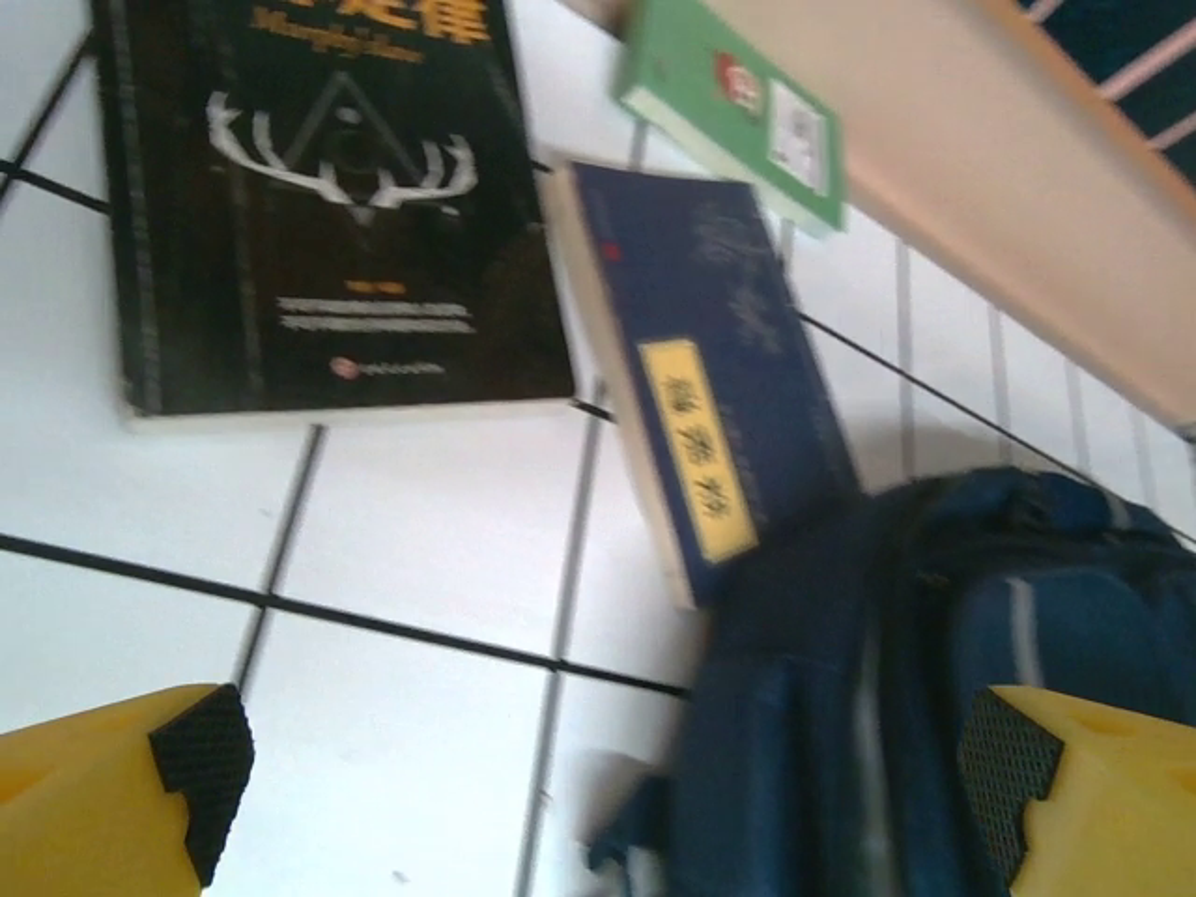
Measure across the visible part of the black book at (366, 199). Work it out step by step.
Actual size ≈ 14.4 cm
Endpoints: (110, 210), (536, 192)
Apparent size = √((536 - 110)² + (210 - 192)²) = 426 px
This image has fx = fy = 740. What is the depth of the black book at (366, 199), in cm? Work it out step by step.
Distance from the camera = focal length × actual size / apparent size = 740 × 14.4 / 426 = 25.0 cm
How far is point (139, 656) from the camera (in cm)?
19.4
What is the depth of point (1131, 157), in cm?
43.3
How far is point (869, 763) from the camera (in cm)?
22.7
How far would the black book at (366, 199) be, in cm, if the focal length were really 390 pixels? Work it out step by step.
Distance from the camera = focal length × actual size / apparent size = 390 × 14.4 / 426 = 13.2 cm
